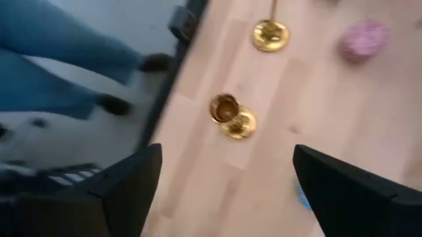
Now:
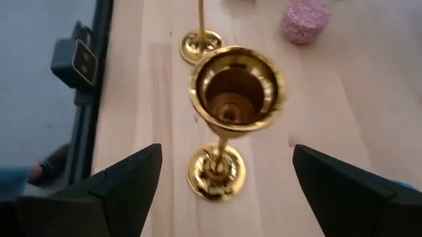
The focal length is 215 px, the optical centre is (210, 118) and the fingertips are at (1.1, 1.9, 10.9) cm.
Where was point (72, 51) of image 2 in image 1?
[183, 18]
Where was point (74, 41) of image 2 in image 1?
[185, 10]
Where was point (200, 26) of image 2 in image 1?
[270, 18]
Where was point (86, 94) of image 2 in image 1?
[183, 44]
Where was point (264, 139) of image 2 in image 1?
[274, 119]
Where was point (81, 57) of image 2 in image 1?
[187, 22]
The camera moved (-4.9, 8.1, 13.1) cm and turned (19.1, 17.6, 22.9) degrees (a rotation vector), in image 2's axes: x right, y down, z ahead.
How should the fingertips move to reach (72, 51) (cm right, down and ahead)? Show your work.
Same point in image 1: (183, 18)
Lens distortion: small
With the camera's turn undone = (183, 18) rotated by (-19.1, -17.6, -22.9) degrees = (93, 120)
Parallax in y = 120 - 51 = 69 px
Pixels from centre = 120 - 118 = 2 px
Depth = (focal length · move down - pixels from centre · move ahead) / parallax = (215 · 8.1 - 2 · 13.1) / 69 = (1741.5 - 26.2) / 69 = 1715.3 / 69 = 24.9 cm
Right of the camera ≈ -16.2 cm
Down from the camera ≈ -7.9 cm
Offset = (right, down, depth) - fingertips = (-16.2, -7.9, 24.9) - (1.1, 1.9, 10.9) = (-17.3, -9.8, 14.0) cm
Between the fingers? no
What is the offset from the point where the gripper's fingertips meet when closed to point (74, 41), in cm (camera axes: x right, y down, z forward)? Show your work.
Same point in image 1: (185, 10)
Lens distortion: small
With the camera's turn undone = (185, 10) rotated by (-19.1, -17.6, -22.9) degrees = (92, 112)
Parallax in y = 112 - 41 = 71 px
Pixels from centre = 112 - 118 = -6 px
Depth = (focal length · move down - pixels from centre · move ahead) / parallax = (215 · 8.1 - (-6) · 13.1) / 71 = (1741.5 - (-78.6)) / 71 = 1820.1 / 71 = 25.6 cm
Right of the camera ≈ -16.4 cm
Down from the camera ≈ -9.3 cm
Offset = (right, down, depth) - fingertips = (-16.4, -9.3, 25.6) - (1.1, 1.9, 10.9) = (-17.5, -11.2, 14.7) cm
Between the fingers? no
